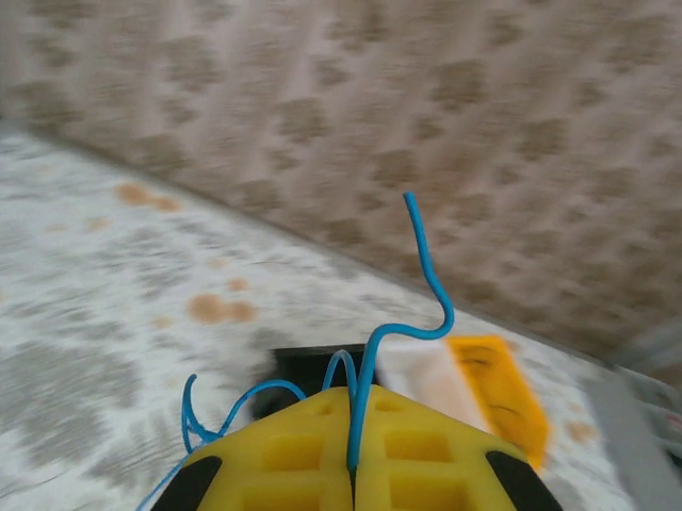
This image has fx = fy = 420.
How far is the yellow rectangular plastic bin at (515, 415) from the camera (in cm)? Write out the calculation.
True span: about 18.3 cm
Edge pixels: (470, 336), (541, 464)
Span in pixels = sqrt((541 - 470)^2 + (464 - 336)^2) = 146 px
Depth = focal length * true span / span in pixels = 420 * 18.3 / 146 = 52.6 cm
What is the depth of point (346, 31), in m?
0.45
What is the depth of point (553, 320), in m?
0.81
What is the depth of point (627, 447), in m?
0.67
